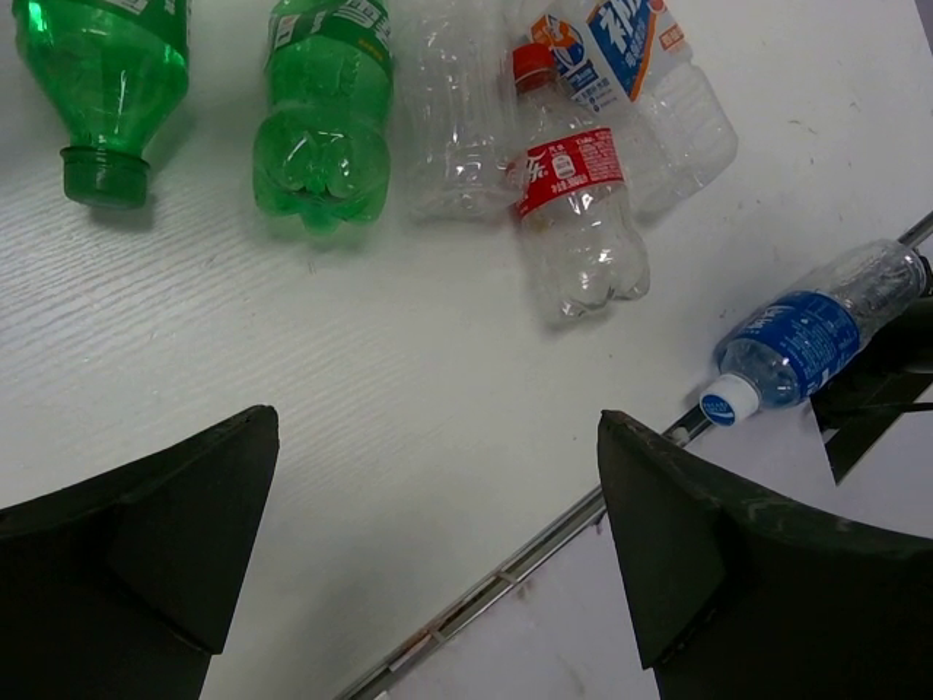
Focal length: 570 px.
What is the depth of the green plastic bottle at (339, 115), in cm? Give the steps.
Actual span ≈ 5.3 cm
Endpoints: (271, 114), (387, 117)
Span in the image = √((387 − 271)² + (117 − 114)²) = 116 px
Distance from the camera = focal length × actual span ÷ span in the image = 570 × 5.3 ÷ 116 = 26.0 cm
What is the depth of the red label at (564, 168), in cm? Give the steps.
Actual span ≈ 5.1 cm
Endpoints: (528, 181), (615, 152)
Span in the image = √((615 − 528)² + (181 − 152)²) = 92 px
Distance from the camera = focal length × actual span ÷ span in the image = 570 × 5.1 ÷ 92 = 31.6 cm
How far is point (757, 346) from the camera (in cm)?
37.9
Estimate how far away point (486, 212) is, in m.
0.326
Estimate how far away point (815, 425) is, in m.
0.460
